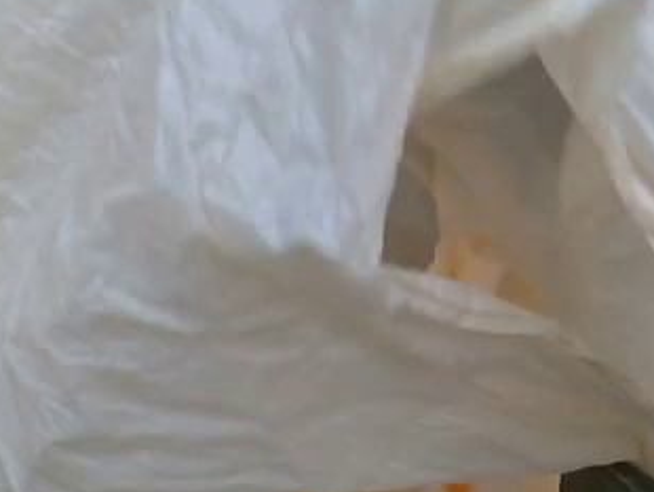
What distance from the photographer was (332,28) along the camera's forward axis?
0.337ft

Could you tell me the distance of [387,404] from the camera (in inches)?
4.22

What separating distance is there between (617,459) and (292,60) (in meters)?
0.072

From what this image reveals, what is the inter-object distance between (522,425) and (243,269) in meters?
0.045

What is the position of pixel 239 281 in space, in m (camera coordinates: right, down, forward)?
(-0.010, 0.004, 0.097)

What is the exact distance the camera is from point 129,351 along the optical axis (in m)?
0.098

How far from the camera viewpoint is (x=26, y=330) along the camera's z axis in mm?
100

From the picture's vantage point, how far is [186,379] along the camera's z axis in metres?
0.101

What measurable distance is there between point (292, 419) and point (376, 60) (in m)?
0.046

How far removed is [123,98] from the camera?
0.102 meters

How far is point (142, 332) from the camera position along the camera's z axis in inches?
3.87

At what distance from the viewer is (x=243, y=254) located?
96mm

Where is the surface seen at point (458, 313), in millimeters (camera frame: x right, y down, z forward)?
(16, 8, 101)

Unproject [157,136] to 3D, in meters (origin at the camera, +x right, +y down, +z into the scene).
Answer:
(-0.019, -0.012, 0.099)

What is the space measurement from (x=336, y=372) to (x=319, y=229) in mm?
19

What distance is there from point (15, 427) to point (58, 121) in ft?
0.126

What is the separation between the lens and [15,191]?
0.108 meters

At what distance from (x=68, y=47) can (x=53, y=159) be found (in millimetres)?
14
